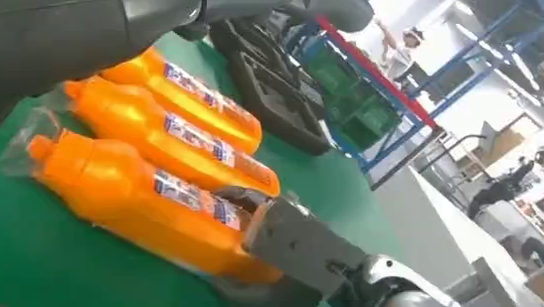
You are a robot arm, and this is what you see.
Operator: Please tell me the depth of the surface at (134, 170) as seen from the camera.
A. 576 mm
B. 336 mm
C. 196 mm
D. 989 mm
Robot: B
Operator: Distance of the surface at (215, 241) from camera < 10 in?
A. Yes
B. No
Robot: B
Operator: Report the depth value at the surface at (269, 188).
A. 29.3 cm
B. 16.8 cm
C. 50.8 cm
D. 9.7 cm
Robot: C
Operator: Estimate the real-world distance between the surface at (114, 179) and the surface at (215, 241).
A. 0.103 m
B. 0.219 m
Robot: A
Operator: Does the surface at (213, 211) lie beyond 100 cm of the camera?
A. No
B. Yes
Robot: A
